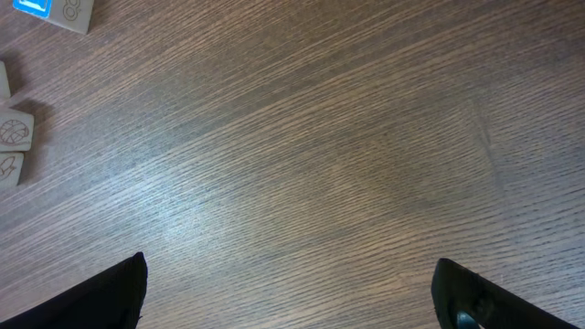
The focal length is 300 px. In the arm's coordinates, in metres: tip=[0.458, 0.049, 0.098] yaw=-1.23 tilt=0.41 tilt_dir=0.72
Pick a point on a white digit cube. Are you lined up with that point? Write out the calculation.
White digit cube: at (16, 122)
Going straight down, the gripper lands at: (315, 208)
Offset right in the picture ≈ -0.227 m
Offset up in the picture ≈ 0.058 m
Picture right, in the arm's axes = (cos(yaw), sin(yaw)) = (cos(-1.23), sin(-1.23)) = (0.334, -0.942)
Picture up, in the arm's axes = (-sin(yaw), cos(yaw)) = (0.942, 0.334)
Move = offset right * picture right + offset up * picture up = -0.227 * (0.334, -0.942) + 0.058 * (0.942, 0.334) = (-0.021, 0.233) m
New position = tip + move = (0.458, 0.049) + (-0.021, 0.233) = (0.437, 0.282) m
Distance to move = sqrt((-0.021)^2 + 0.233^2) = 0.234 m
Lined up (within 0.02 m)? 0.234 >= 0.02, so no
